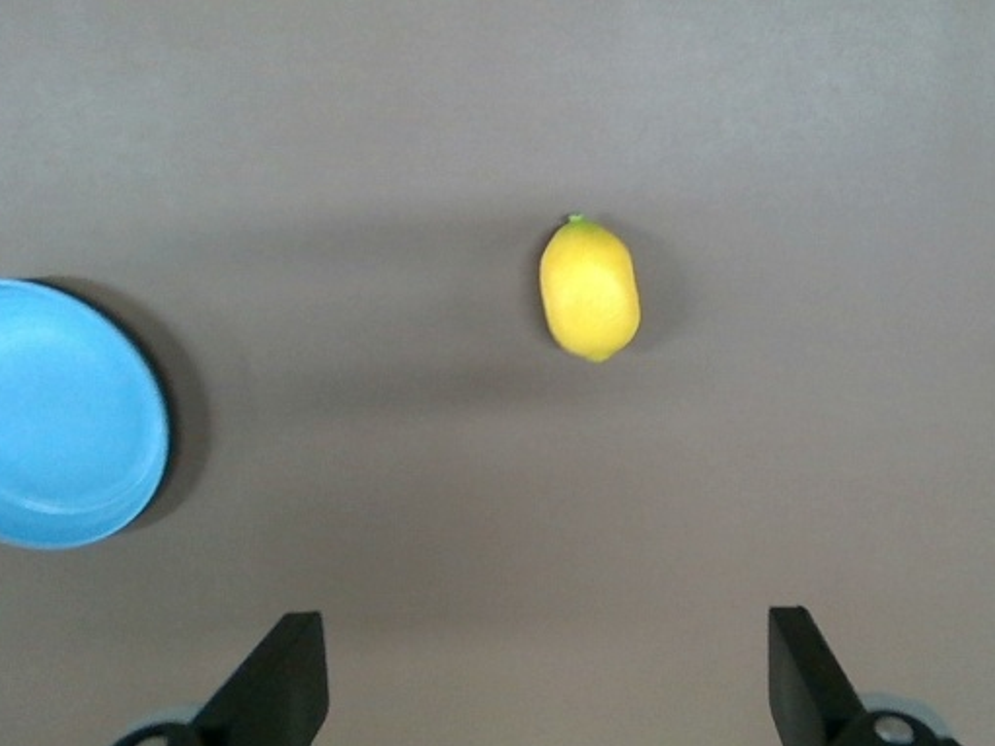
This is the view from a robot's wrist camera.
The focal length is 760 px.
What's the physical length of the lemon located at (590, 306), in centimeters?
9.3 cm.
